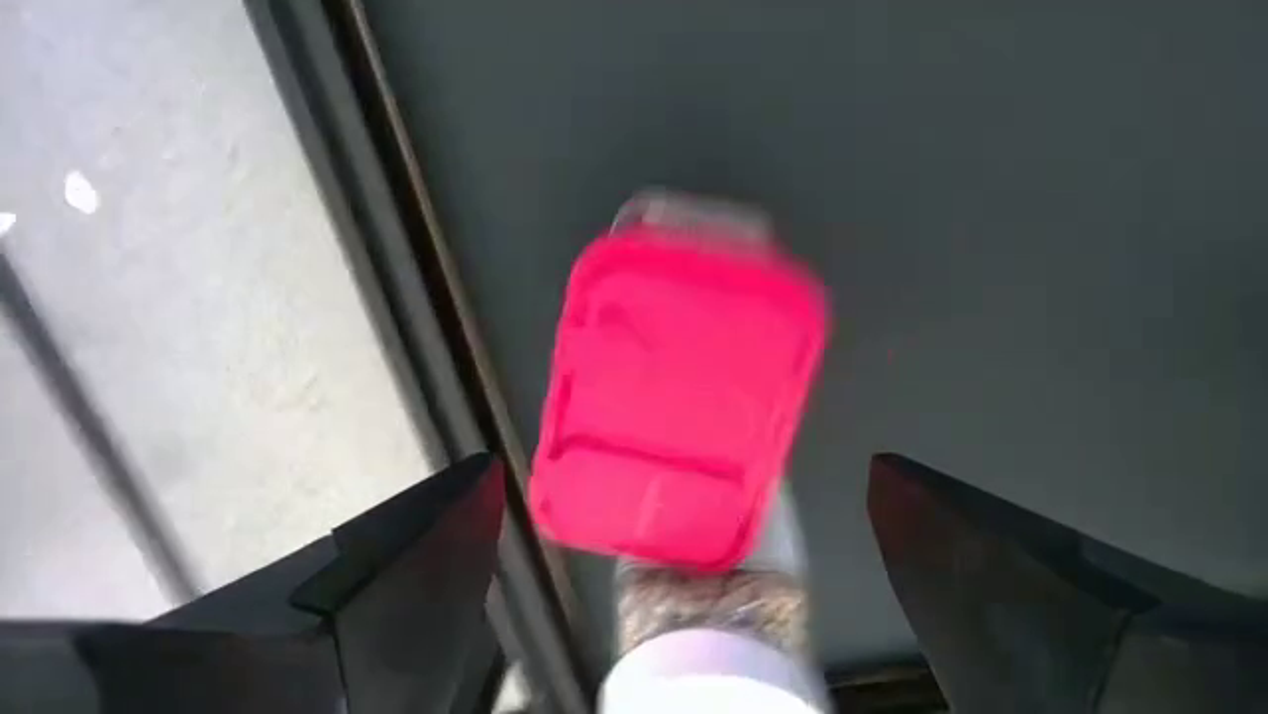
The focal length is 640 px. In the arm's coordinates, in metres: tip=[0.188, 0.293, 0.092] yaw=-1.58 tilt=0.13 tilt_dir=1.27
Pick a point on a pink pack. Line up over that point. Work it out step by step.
Pink pack: pixel (676, 397)
Where the gripper would land: (701, 443)
Gap right in the picture ≈ -0.005 m
Gap up in the picture ≈ 0.009 m
Picture right, in the arm's axes = (cos(yaw), sin(yaw)) = (cos(-1.58), sin(-1.58)) = (-0.009, -1.000)
Picture up, in the arm's axes = (-sin(yaw), cos(yaw)) = (1.000, -0.009)
Move = gap right · picture right + gap up · picture up = -0.005 · (-0.009, -1.000) + 0.009 · (1.000, -0.009) = (0.009, 0.005) m
New position = tip + move = (0.188, 0.293) + (0.009, 0.005) = (0.197, 0.298) m
Length of the move = √(0.009² + 0.005²) = 0.010 m
Lined up before the move (within 0.02 m)? 0.010 < 0.02, so yes
